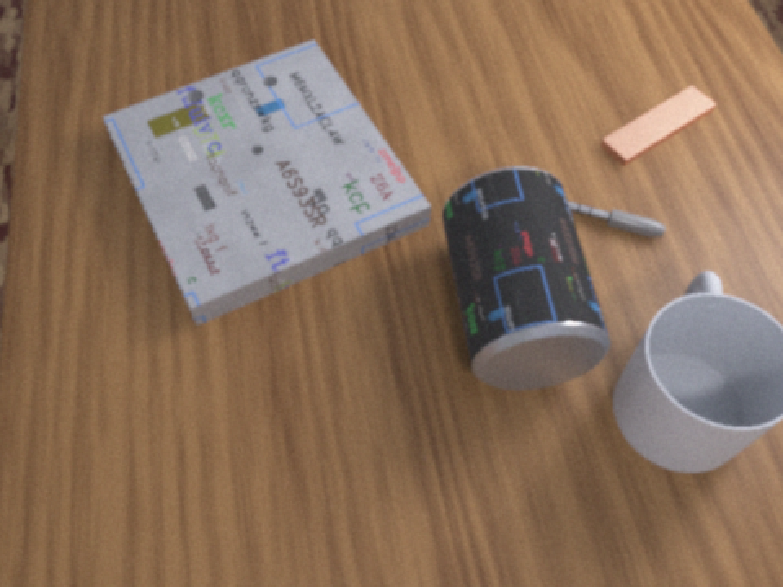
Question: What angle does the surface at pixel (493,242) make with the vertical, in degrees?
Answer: 59°

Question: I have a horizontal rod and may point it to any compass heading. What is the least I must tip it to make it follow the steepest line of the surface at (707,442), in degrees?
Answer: 89°

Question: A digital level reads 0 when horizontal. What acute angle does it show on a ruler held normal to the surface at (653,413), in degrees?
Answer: 1°

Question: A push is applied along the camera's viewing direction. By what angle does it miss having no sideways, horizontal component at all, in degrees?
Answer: 31°

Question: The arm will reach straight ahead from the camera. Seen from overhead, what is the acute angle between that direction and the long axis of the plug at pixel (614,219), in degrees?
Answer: 73°

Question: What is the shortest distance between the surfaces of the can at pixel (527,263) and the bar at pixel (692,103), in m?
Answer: 0.084 m

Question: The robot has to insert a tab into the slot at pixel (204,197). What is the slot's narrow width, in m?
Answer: 0.008 m

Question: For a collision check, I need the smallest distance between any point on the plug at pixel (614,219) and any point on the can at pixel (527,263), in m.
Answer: 0.026 m

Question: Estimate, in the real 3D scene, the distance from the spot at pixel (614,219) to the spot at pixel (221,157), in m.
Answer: 0.259 m

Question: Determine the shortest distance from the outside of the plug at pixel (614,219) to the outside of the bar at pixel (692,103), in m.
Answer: 0.045 m

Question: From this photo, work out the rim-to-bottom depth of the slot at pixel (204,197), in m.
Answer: 0.012 m

